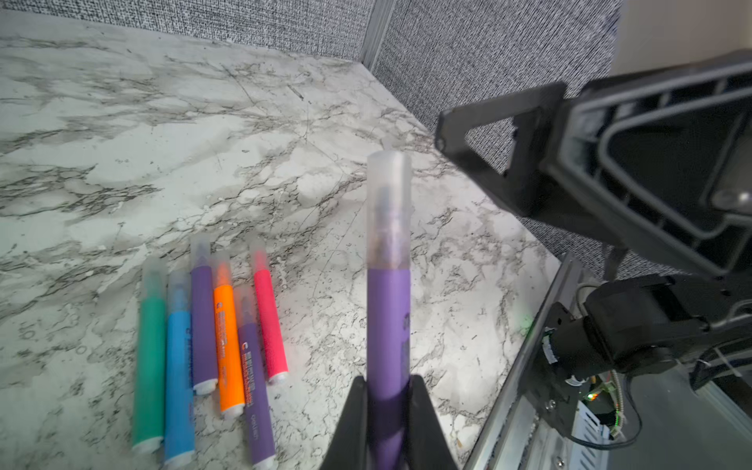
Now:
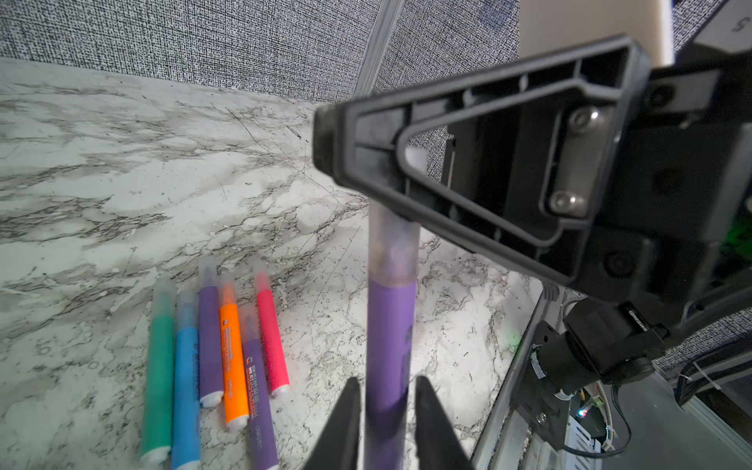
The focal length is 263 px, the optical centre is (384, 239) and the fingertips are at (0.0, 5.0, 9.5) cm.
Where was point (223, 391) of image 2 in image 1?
[217, 378]
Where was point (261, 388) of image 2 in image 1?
[258, 375]
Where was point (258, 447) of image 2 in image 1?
[254, 436]
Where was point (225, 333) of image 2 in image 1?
[219, 317]
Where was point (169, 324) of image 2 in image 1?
[159, 306]
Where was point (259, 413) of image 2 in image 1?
[256, 402]
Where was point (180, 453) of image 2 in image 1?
[173, 442]
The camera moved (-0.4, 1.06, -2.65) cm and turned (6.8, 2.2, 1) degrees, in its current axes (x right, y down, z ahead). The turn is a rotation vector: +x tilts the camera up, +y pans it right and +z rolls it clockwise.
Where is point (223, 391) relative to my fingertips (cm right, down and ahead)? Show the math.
In image 1: (217, 378)
Lens distortion: small
With the camera's turn undone = (217, 378) rotated by (-6.8, -2.2, -1) degrees = (192, 429)
Shift in y = 429 - 391 = 38 px
Pixels from centre = 429 - 239 = 190 px
Depth = (focal length * move down - pixels from centre * move ahead) / shift = (263 * 1.06 - 190 * (-2.65)) / 38 = (278.78 - (-503.5)) / 38 = 782.28 / 38 = 20.6 cm
Right of the camera: about -12.7 cm
Down from the camera: about 11.2 cm
Offset = (right, down, depth) - fingertips = (-12.7, 11.2, 20.6) - (0.0, 5.0, 9.5) = (-12.7, 6.2, 11.1) cm
Would the fingertips close on that exact spot? no
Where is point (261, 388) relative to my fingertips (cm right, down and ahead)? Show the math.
In image 1: (258, 375)
Lens distortion: small
With the camera's turn undone = (258, 375) rotated by (-6.8, -2.2, -1) degrees = (238, 423)
Shift in y = 423 - 388 = 35 px
Pixels from centre = 423 - 239 = 184 px
Depth = (focal length * move down - pixels from centre * move ahead) / shift = (263 * 1.06 - 184 * (-2.65)) / 35 = (278.78 - (-487.6)) / 35 = 766.38 / 35 = 21.9 cm
Right of the camera: about -10.3 cm
Down from the camera: about 11.6 cm
Offset = (right, down, depth) - fingertips = (-10.3, 11.6, 21.9) - (0.0, 5.0, 9.5) = (-10.3, 6.6, 12.4) cm
Would the fingertips close on that exact spot? no
